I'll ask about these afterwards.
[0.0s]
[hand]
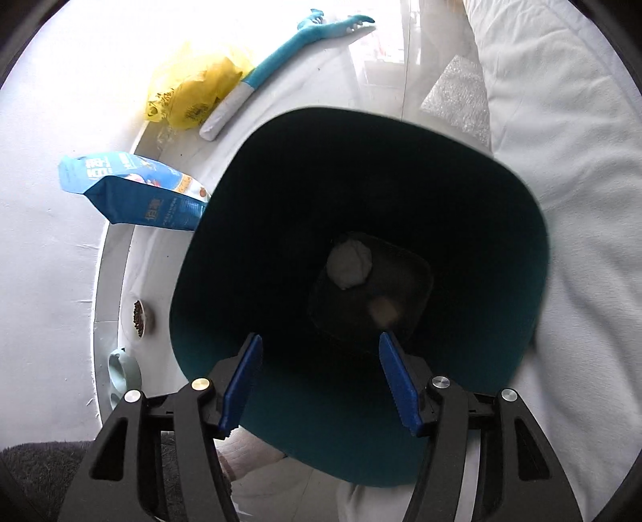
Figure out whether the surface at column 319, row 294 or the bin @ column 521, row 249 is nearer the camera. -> the bin @ column 521, row 249
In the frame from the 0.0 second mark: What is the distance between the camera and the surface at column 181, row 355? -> 156 mm
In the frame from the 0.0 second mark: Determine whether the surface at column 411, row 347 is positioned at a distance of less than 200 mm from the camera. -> no
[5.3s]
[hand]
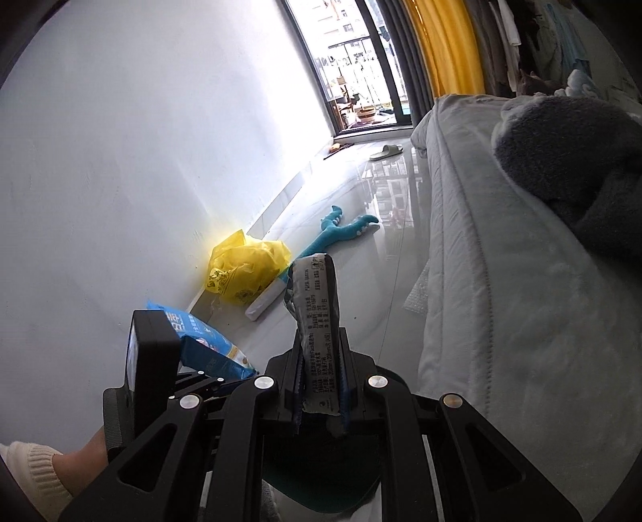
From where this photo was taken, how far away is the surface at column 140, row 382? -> 104 mm
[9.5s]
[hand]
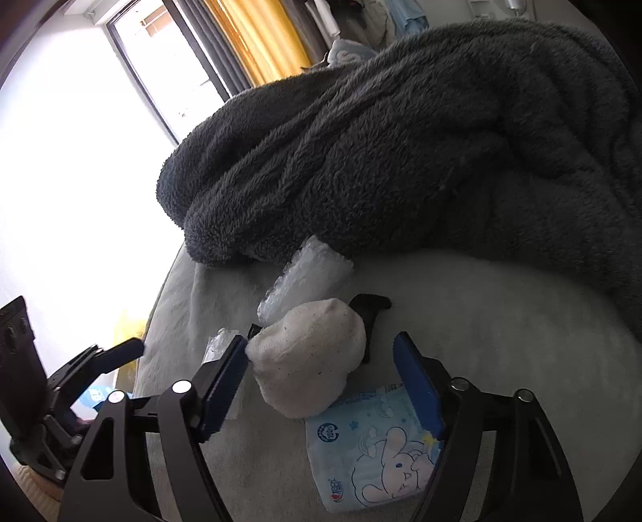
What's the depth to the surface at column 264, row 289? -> 214 mm
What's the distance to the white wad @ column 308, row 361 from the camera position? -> 100 mm
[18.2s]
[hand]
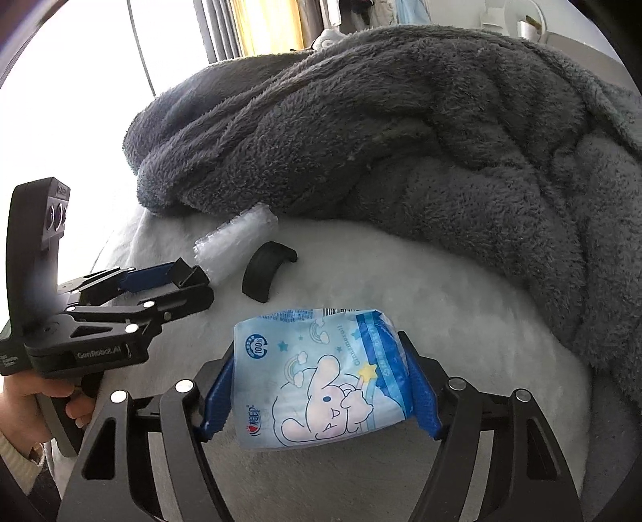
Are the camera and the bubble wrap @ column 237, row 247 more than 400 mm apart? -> no
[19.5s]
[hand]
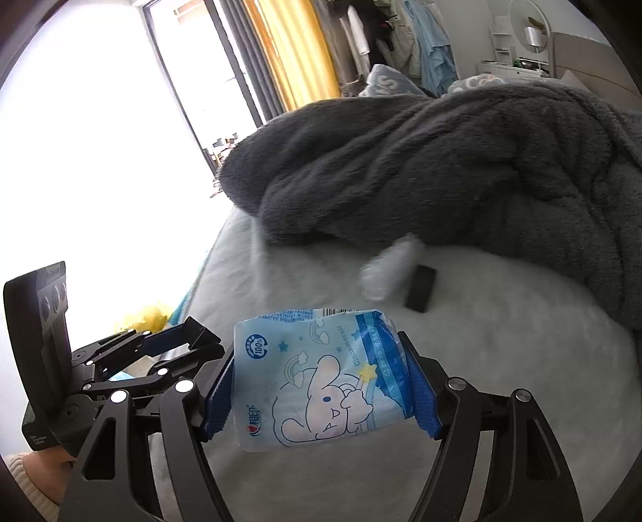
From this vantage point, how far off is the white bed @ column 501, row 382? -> 124 mm
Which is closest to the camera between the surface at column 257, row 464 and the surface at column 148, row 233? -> the surface at column 257, row 464
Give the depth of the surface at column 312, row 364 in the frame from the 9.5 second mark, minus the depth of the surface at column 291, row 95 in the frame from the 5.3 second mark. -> -1295 mm
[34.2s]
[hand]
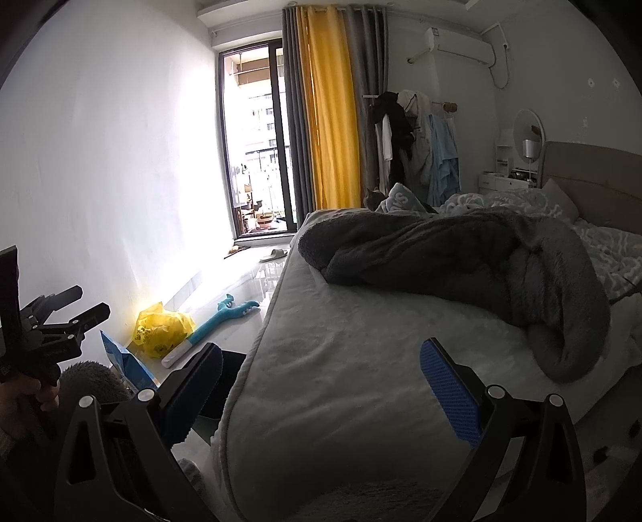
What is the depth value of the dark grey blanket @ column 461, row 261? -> 485 mm
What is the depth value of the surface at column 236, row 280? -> 1760 mm
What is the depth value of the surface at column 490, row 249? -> 447 mm
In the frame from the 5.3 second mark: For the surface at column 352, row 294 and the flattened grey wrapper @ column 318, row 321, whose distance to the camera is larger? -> the surface at column 352, row 294
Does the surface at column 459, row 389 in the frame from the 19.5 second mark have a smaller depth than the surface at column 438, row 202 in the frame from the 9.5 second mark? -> yes
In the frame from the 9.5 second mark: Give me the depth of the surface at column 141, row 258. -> 1171 mm
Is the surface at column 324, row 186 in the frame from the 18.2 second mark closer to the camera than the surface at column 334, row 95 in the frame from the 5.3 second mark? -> yes
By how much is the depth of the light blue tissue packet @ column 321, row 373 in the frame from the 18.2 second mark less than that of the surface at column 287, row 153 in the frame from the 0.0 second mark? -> 90 mm
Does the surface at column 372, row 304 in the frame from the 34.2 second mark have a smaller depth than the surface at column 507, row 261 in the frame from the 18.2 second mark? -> no
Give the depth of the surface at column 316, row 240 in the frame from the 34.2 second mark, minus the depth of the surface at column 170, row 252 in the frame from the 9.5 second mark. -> -833 mm
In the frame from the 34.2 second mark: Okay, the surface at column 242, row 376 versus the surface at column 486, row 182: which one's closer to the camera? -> the surface at column 242, row 376
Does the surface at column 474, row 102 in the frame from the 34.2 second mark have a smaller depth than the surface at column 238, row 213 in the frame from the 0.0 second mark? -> no
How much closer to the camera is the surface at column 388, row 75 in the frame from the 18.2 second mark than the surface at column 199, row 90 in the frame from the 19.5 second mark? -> 1703 mm
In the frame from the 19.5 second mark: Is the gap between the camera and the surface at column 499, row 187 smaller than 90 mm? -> no
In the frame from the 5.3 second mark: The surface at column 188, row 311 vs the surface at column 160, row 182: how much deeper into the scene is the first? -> 137 mm
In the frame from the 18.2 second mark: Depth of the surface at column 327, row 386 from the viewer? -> 83 mm
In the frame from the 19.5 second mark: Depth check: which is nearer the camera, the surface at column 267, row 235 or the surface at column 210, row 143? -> the surface at column 267, row 235
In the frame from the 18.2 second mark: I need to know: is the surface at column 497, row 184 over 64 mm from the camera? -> yes
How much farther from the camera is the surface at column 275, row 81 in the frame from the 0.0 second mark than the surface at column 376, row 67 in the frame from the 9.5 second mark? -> 381 mm
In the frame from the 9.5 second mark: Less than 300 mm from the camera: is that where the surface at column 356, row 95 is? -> yes
